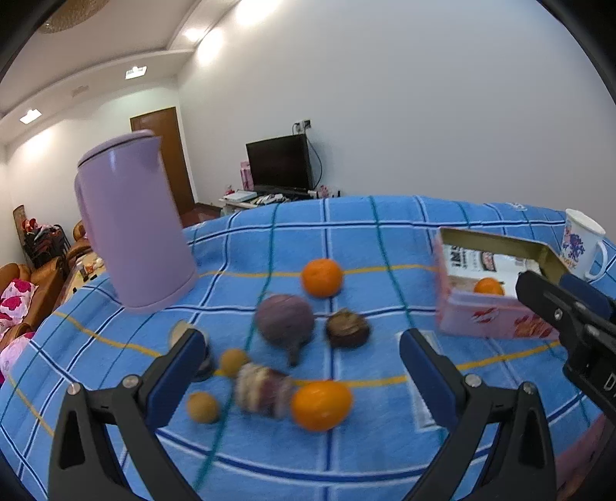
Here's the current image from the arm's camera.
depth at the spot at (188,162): 3.682 m
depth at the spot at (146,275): 0.253 m
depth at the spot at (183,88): 2.810 m
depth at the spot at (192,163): 3.577 m
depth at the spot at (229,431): 0.135 m
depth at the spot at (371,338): 0.199 m
